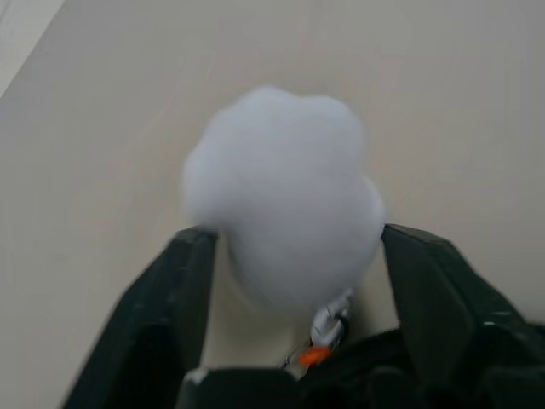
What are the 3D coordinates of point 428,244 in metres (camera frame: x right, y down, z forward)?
(0.036, 0.009, 0.078)

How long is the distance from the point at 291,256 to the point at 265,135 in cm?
3.6

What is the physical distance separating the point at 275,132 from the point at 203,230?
0.036 meters

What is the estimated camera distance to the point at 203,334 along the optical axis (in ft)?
0.267

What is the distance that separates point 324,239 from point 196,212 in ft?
0.122

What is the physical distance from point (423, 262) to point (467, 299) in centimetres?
1.4

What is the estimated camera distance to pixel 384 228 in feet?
0.319

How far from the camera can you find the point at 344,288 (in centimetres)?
9.9

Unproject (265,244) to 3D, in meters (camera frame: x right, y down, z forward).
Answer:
(-0.002, 0.011, 0.093)

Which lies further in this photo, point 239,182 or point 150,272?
point 239,182

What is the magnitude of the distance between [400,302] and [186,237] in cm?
5.7

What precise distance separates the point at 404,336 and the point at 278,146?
0.061 metres

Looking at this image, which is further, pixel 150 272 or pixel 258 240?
pixel 258 240

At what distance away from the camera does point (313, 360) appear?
0.105 metres

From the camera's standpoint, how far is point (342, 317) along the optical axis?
0.105m

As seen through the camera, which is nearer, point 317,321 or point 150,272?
point 150,272

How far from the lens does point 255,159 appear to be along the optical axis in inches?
3.76

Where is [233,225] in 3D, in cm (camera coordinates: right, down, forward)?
(-1.1, 0.5, 9.4)

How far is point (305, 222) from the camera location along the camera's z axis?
0.301 ft

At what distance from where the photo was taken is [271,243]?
0.093 metres

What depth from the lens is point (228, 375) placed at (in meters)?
0.057
